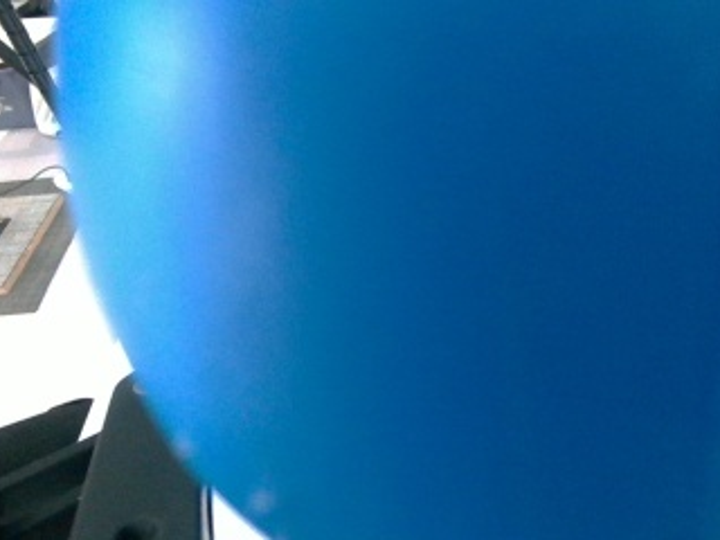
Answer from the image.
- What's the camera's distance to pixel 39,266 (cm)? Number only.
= 138.3
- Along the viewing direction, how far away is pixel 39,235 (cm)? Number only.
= 146.9
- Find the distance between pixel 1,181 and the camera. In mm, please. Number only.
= 1682
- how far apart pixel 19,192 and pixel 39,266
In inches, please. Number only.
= 16.7
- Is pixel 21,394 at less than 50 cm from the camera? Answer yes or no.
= No.
